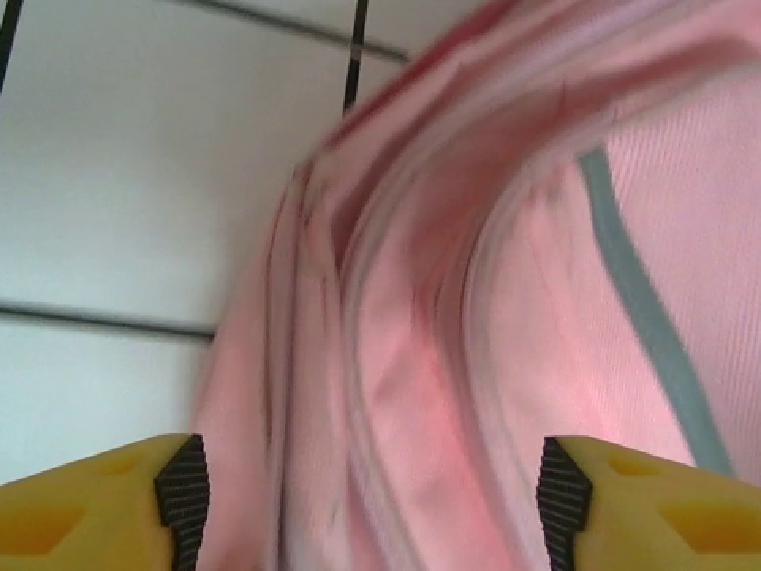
I want to know the distance between the gripper fingertips and the pink bag seen at 619,250. Give it in centimetres. Roughly is fine. Number only.
9
